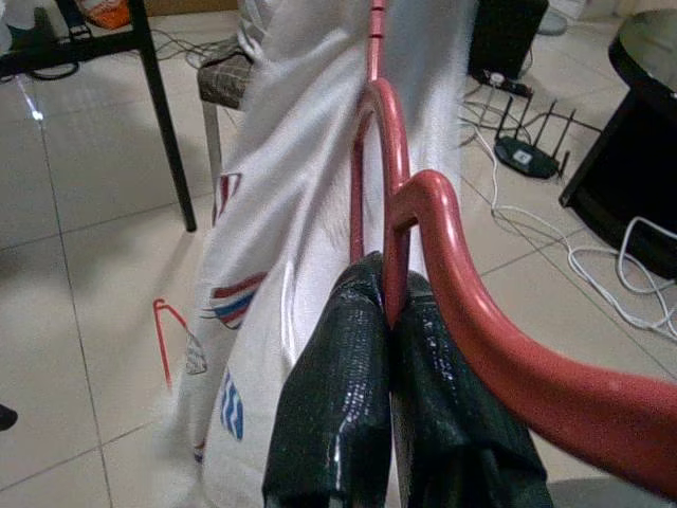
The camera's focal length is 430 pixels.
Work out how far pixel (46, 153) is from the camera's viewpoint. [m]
1.153 m
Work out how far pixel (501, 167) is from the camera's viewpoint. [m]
1.372 m
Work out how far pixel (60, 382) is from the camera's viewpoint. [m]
0.796 m
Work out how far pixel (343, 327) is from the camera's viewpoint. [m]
0.067 m
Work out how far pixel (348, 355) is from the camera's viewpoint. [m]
0.062 m
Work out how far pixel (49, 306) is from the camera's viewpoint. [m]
0.879 m
